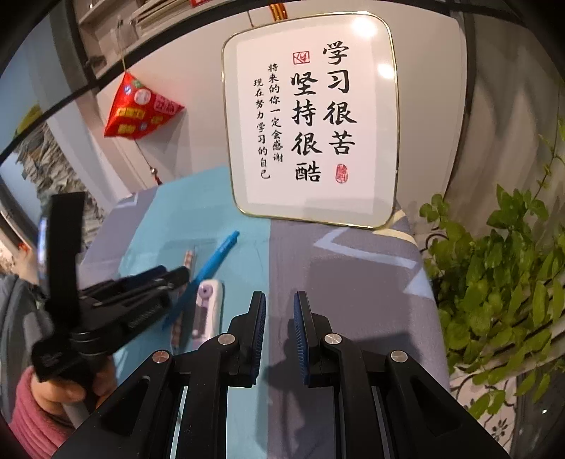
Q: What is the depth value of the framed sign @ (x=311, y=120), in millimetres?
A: 192
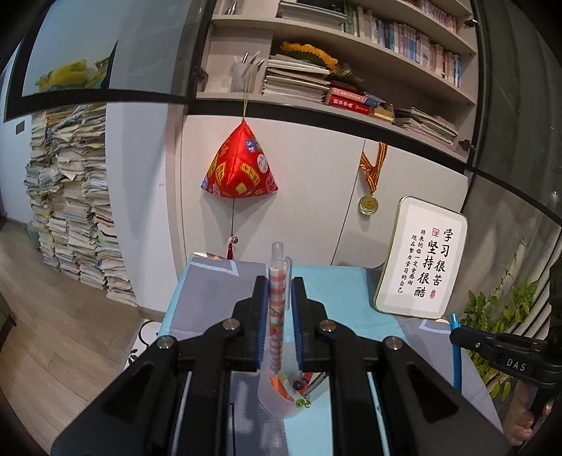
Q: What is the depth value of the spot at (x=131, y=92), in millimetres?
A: 241
